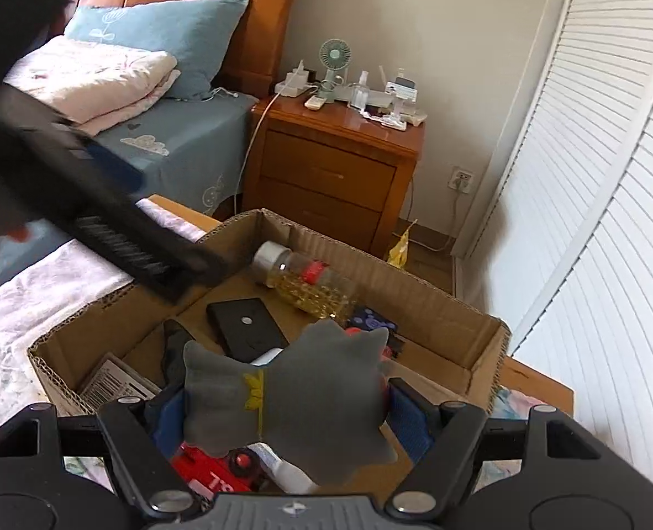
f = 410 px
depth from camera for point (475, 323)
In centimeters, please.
33.1
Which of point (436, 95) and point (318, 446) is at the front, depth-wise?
point (318, 446)
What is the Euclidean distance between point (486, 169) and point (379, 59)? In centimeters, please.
54.7
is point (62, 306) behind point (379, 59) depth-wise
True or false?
False
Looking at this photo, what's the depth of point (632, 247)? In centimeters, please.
46.7
